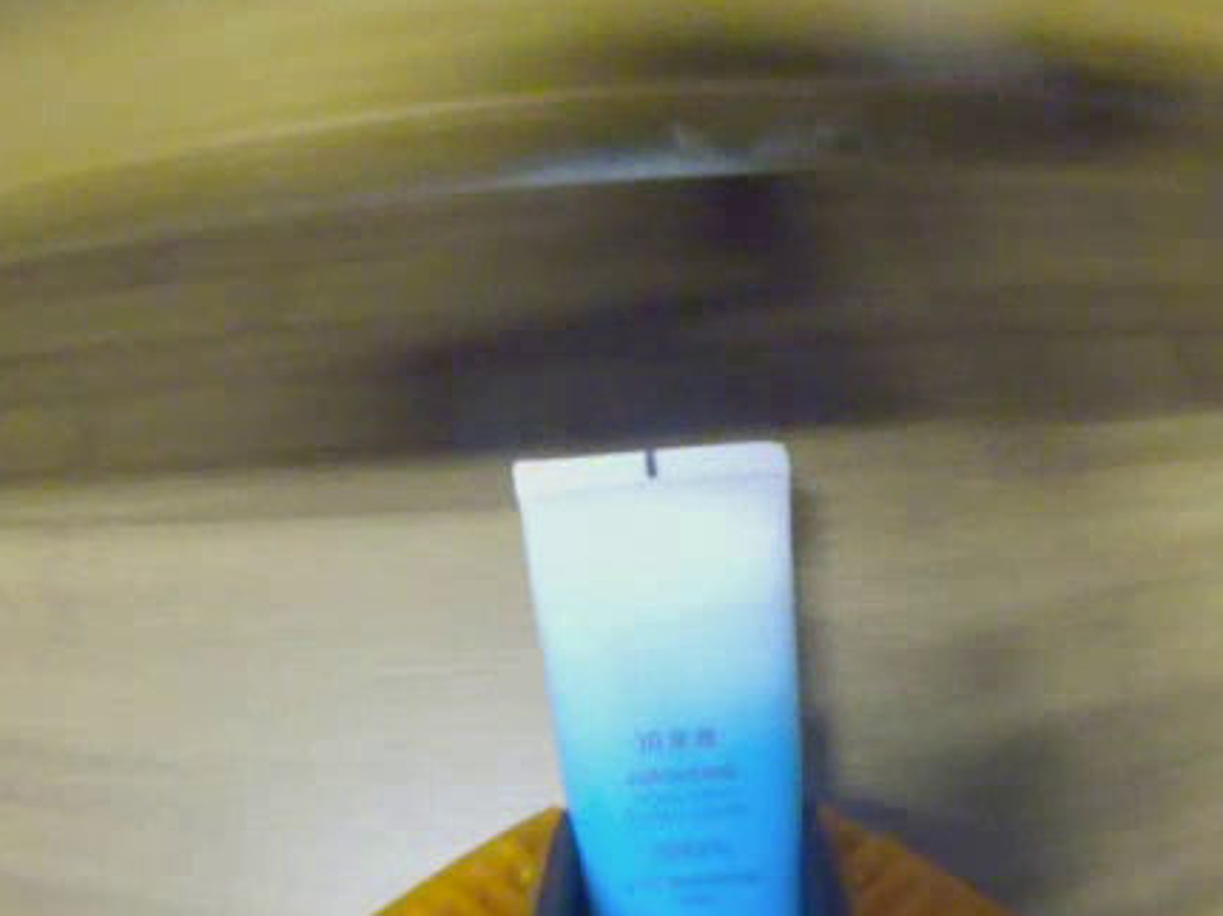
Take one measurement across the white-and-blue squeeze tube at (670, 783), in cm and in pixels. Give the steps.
Real span: about 3.4 cm
Edge pixels: (564, 792), (802, 772)
Apparent span = sqrt((802 - 564)^2 + (792 - 772)^2) = 239 px
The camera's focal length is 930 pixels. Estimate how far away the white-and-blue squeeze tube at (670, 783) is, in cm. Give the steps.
Depth = focal length * real span / apparent span = 930 * 3.4 / 239 = 13.2 cm
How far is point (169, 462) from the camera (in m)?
0.205
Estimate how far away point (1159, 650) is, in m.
0.196
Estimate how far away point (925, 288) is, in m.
0.238
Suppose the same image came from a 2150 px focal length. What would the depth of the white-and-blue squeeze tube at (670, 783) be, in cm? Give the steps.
Depth = focal length * real span / apparent span = 2150 * 3.4 / 239 = 30.6 cm
